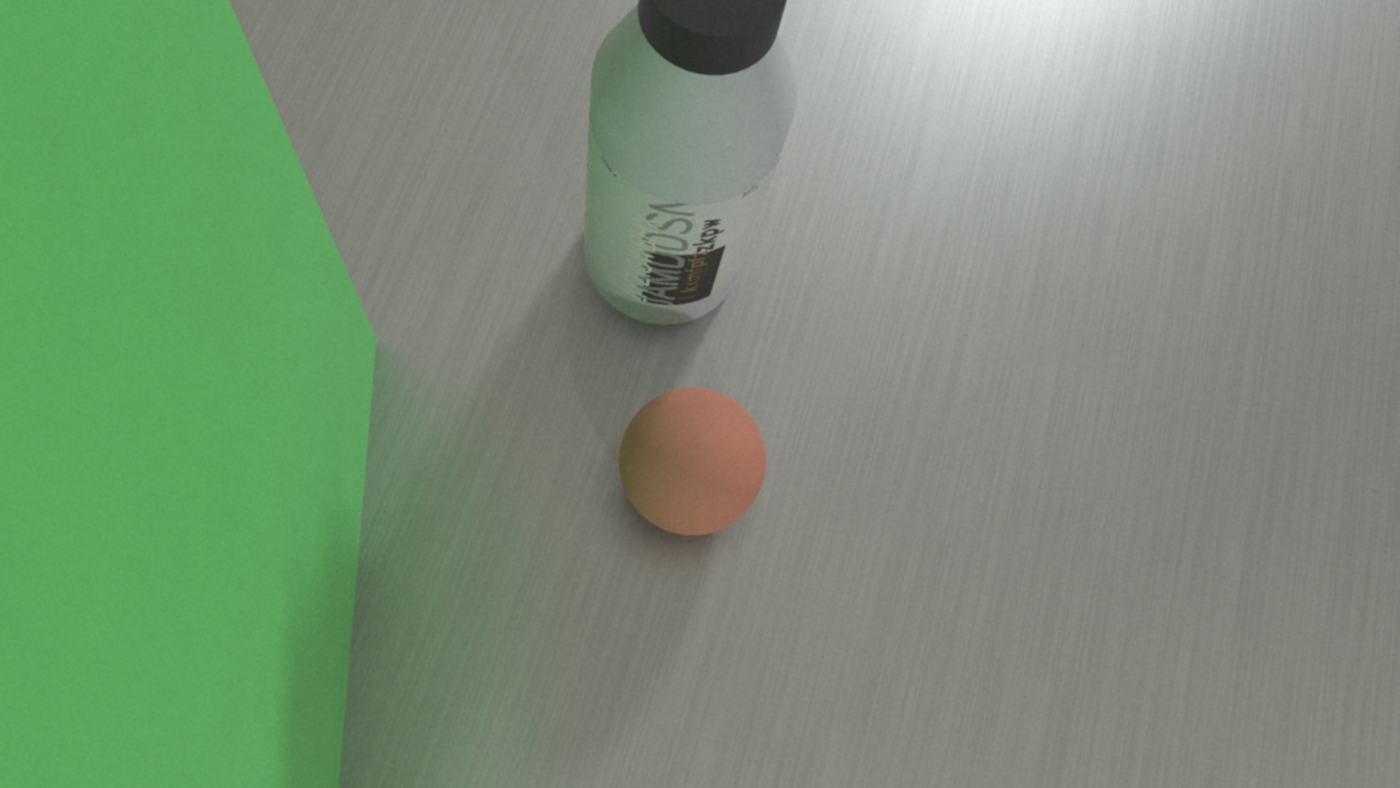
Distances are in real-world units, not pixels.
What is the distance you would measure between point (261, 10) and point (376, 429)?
0.475 ft

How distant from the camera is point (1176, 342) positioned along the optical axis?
1.157 ft

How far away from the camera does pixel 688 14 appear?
21.8cm

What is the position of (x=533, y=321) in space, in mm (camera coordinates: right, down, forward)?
(-49, -21, 330)

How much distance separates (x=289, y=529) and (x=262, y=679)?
0.032m

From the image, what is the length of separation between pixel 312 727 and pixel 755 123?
0.169 metres

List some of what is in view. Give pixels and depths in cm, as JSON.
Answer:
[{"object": "bottle", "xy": [682, 151], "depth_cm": 24.6}]

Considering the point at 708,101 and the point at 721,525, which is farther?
the point at 721,525

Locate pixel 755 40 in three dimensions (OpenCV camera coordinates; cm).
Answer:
(1.1, -7.1, 22.2)

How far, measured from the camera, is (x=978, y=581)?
1.051 feet

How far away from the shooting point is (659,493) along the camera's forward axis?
0.285 metres

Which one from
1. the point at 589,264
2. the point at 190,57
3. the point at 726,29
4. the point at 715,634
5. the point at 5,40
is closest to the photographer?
the point at 5,40

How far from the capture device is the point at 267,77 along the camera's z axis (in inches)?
13.58

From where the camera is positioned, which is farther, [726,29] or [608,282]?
[608,282]

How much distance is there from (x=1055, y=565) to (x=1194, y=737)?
6.0cm

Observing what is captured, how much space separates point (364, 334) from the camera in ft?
0.997

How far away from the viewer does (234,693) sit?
192 mm

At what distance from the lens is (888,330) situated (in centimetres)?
34.2
